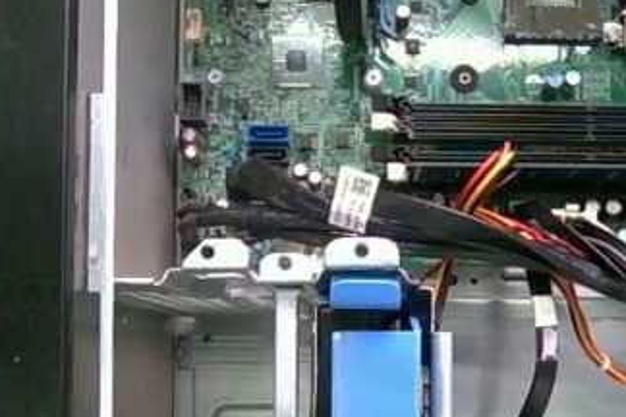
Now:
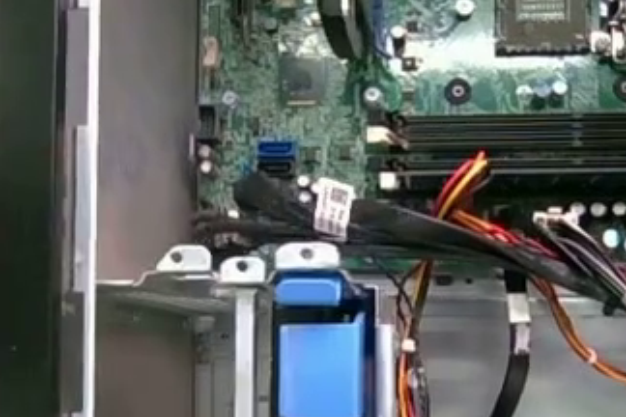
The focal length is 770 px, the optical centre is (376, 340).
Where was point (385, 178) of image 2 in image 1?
[393, 169]
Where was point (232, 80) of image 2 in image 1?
[218, 57]
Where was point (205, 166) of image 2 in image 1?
[190, 151]
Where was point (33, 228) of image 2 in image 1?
[40, 215]
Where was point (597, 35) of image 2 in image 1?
[610, 25]
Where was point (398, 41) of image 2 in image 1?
[402, 22]
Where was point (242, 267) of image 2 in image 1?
[284, 264]
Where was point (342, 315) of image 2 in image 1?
[394, 320]
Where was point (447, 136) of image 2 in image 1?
[454, 125]
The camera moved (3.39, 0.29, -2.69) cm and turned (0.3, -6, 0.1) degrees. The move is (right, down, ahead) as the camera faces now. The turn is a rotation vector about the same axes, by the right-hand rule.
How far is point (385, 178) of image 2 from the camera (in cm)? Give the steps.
In image 1: (393, 169)
Lens distortion: small
Without the rotation = (393, 169) rotated by (-0.3, 6, -0.1) degrees = (474, 172)
Parallax in x = 474 − 385 = 89 px
Pixels from centre = 474 − 376 = 98 px
Depth = (focal length × move right − pixels from centre × move ahead) ÷ parallax = (770 × 3.39 − 98 × (-2.69)) ÷ 89 = (2610.3 − (-263.62)) ÷ 89 = 2873.92 ÷ 89 = 32.3 cm
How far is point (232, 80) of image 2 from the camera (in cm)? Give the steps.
In image 1: (218, 57)
Lens distortion: small
Without the rotation = (218, 57) rotated by (-0.3, 6, -0.1) degrees = (300, 66)
Parallax in x = 300 − 232 = 68 px
Pixels from centre = 300 − 376 = -76 px
Depth = (focal length × move right − pixels from centre × move ahead) ÷ parallax = (770 × 3.39 − (-76) × (-2.69)) ÷ 68 = (2610.3 − 204.44) ÷ 68 = 2405.86 ÷ 68 = 35.4 cm
